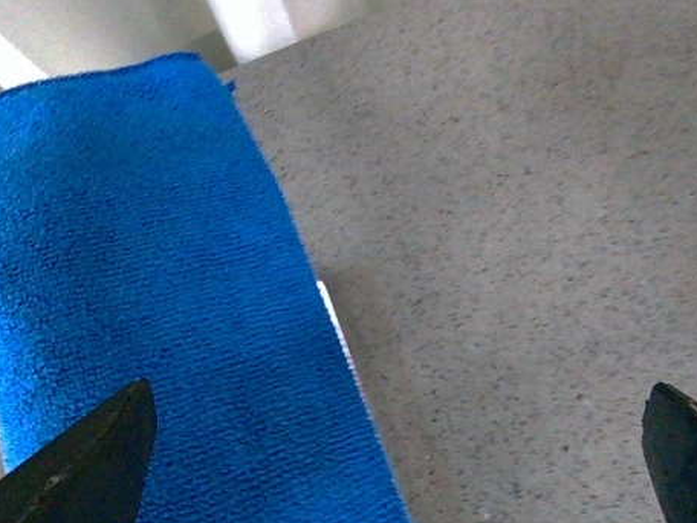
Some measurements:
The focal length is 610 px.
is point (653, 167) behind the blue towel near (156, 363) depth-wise yes
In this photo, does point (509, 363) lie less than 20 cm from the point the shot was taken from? no
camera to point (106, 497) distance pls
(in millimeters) about 82 mm
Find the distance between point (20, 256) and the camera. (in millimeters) about 185 mm
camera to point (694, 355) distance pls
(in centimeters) about 28.8 cm
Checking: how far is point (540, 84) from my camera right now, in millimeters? about 369 mm
